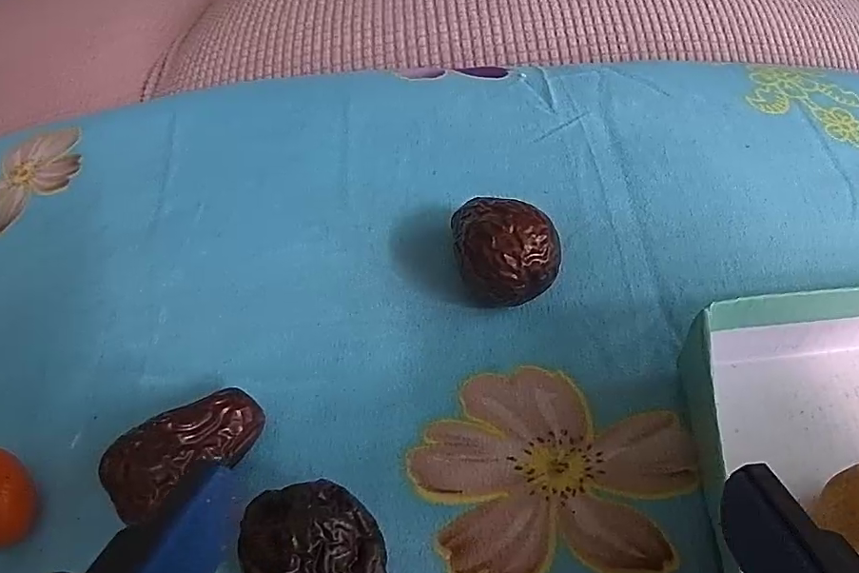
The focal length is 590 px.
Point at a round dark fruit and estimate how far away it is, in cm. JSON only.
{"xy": [504, 238], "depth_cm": 18.2}
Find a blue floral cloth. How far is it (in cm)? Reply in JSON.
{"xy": [124, 264], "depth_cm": 21.1}
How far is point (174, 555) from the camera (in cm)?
7.9
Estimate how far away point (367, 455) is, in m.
0.17
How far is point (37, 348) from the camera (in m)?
0.19
